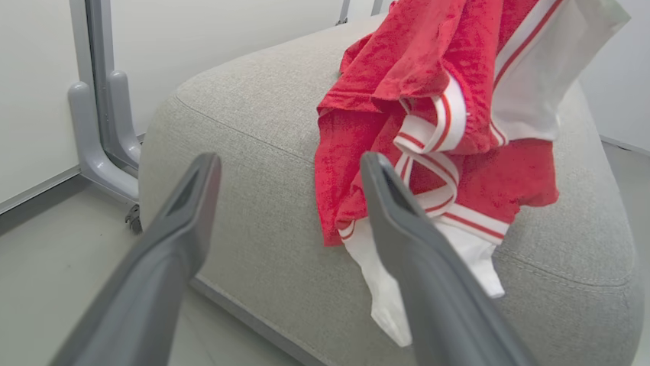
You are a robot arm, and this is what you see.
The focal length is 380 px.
- depth at point [7, 200]: 57.2 centimetres.
- estimated depth of point [525, 14]: 23.5 centimetres.
- distance from camera to point [341, 143]: 31.1 centimetres.
